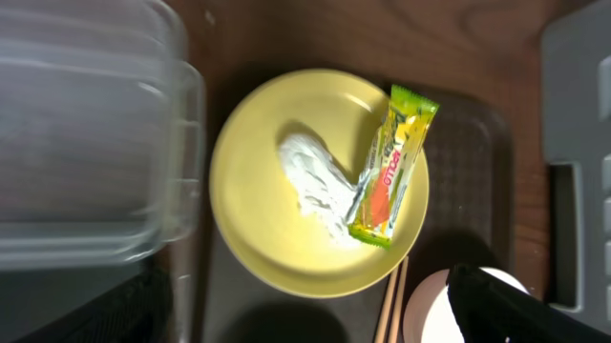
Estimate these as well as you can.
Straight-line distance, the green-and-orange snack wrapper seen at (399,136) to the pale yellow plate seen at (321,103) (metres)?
0.072 metres
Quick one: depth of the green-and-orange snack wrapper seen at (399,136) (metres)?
0.258 metres
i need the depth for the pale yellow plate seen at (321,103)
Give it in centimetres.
26.8 centimetres
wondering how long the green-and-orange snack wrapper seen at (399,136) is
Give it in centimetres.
13.2 centimetres
